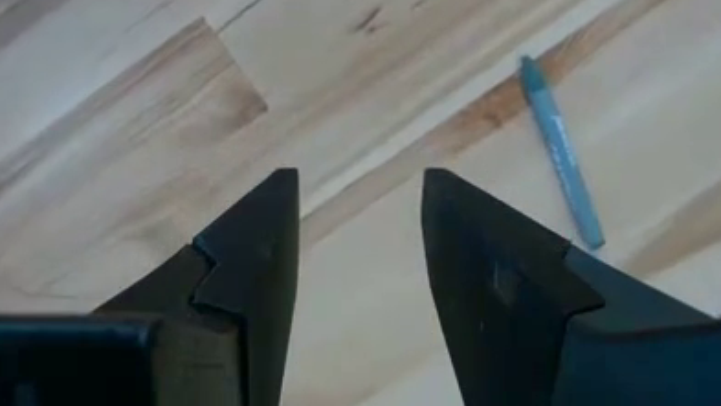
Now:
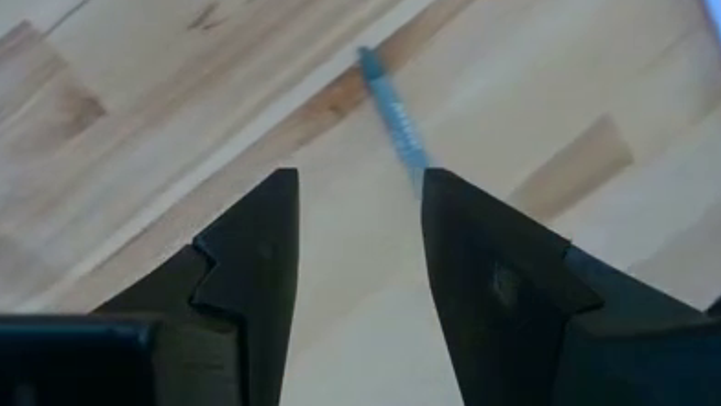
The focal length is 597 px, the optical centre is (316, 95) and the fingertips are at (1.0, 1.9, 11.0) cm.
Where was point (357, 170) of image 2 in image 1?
[509, 181]
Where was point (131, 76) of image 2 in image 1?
[293, 75]
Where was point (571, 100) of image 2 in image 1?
out of view
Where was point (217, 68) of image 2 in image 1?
[377, 72]
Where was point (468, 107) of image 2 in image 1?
[631, 123]
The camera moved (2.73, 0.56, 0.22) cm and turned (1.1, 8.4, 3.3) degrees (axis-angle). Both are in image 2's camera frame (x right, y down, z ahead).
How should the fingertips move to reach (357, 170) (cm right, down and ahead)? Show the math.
Same point in image 1: (509, 181)
Lens distortion: small
Without the rotation = (509, 181) rotated by (-1.1, -8.4, -3.3) degrees = (421, 181)
Shift in x = 421 - 357 = 64 px
Pixels from centre = 421 - 316 = 105 px
Depth = (focal length · move right - pixels from centre · move ahead) / shift = (597 · 2.73 - 105 · 0.22) / 64 = (1629.81 - 23.1) / 64 = 1606.71 / 64 = 25.1 cm
Right of the camera = (x - centre x) · depth / focal length = (357 - 316) · 25.1 / 597 = 1.7 cm
Down from the camera = (y - centre y) · depth / focal length = (170 - 95) · 25.1 / 597 = 3.2 cm
From the fingertips = (right, down, depth) - fingertips = (1.7, 3.2, 25.1) - (1.0, 1.9, 11.0) = (0.7, 1.3, 14.1) cm
Between the fingers? no
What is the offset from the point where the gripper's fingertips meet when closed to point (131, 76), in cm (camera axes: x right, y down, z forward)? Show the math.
Same point in image 1: (293, 75)
Lens distortion: small
Without the rotation = (293, 75) rotated by (-1.1, -8.4, -3.3) degrees = (203, 90)
Shift in x = 203 - 131 = 72 px
Pixels from centre = 203 - 316 = -113 px
Depth = (focal length · move right - pixels from centre · move ahead) / shift = (597 · 2.73 - (-113) · 0.22) / 72 = (1629.81 - (-24.86)) / 72 = 1654.67 / 72 = 23.0 cm
Right of the camera = (x - centre x) · depth / focal length = (131 - 316) · 23.0 / 597 = -7.1 cm
Down from the camera = (y - centre y) · depth / focal length = (76 - 95) · 23.0 / 597 = -0.7 cm
From the fingertips = (right, down, depth) - fingertips = (-7.1, -0.7, 23.0) - (1.0, 1.9, 11.0) = (-8.1, -2.6, 12.0) cm
Between the fingers? no
